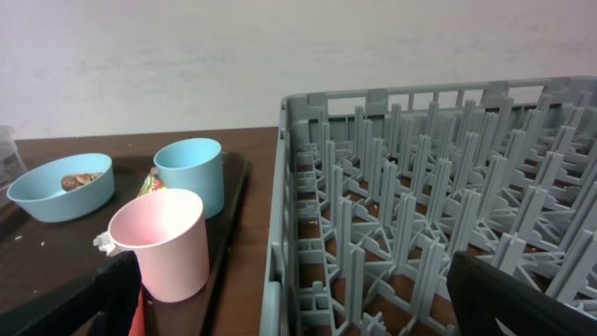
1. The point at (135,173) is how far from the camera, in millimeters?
About 489 millimeters.
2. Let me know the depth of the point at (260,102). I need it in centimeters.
About 60.2 centimeters.
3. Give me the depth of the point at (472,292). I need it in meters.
About 0.078 meters.
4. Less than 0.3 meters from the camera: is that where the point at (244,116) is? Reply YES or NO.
NO.
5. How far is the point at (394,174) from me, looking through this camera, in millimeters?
About 304 millimeters.
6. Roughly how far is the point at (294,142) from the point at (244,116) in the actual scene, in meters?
About 0.175 meters.
